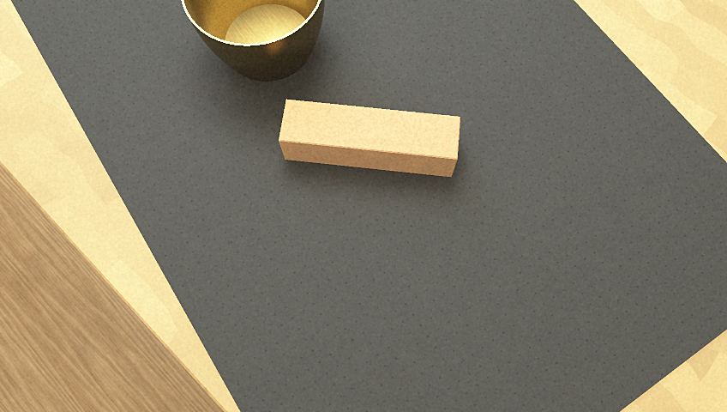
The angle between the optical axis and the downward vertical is 19 deg.
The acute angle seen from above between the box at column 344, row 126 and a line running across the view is 7 deg.
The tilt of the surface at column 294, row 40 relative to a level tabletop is 86 deg.
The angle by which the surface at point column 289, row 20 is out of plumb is 90 deg.
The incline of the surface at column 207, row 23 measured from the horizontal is 76 deg.
